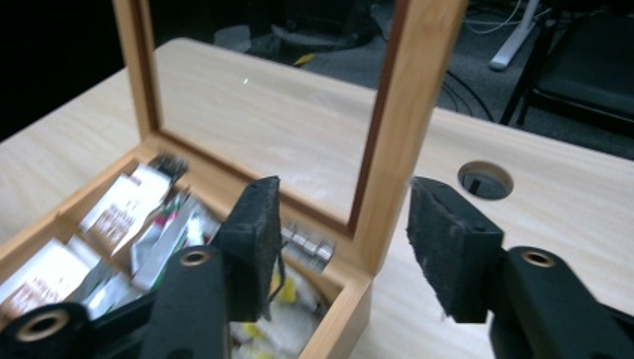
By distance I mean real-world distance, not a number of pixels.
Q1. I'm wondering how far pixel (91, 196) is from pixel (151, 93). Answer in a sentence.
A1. Pixel (91, 196) lies at a distance from pixel (151, 93) of about 9.4cm.

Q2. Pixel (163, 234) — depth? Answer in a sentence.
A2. Pixel (163, 234) lies at roughly 21.6cm from the camera.

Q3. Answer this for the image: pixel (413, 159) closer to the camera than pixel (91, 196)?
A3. Yes

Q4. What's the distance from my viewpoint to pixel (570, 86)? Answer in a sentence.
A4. Relative to the camera, pixel (570, 86) sits at a depth of 71.1cm.

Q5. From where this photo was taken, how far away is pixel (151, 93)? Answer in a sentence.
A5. The depth at pixel (151, 93) is 25.2cm.

